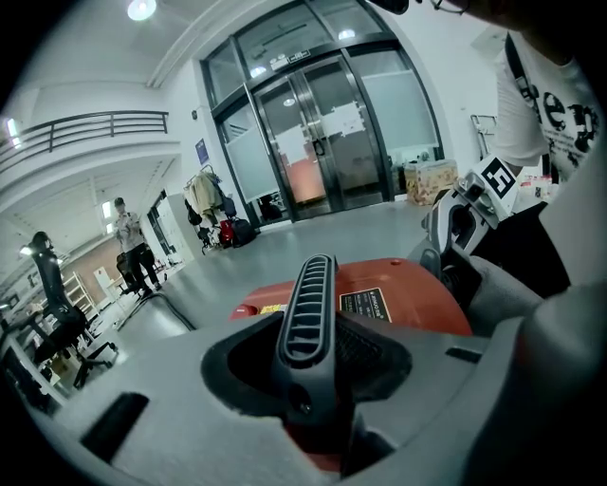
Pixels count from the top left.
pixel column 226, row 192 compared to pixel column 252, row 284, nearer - Pixel column 252, row 284
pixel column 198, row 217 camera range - 272cm
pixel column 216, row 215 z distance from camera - 270cm
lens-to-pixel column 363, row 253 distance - 97cm
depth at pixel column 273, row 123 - 196cm
